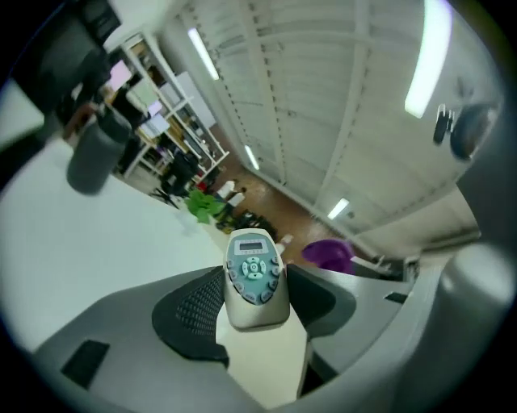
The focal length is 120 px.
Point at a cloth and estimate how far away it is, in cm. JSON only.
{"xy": [229, 187], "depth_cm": 417.5}
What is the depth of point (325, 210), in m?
4.007
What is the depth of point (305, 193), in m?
4.298
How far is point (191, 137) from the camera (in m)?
2.837
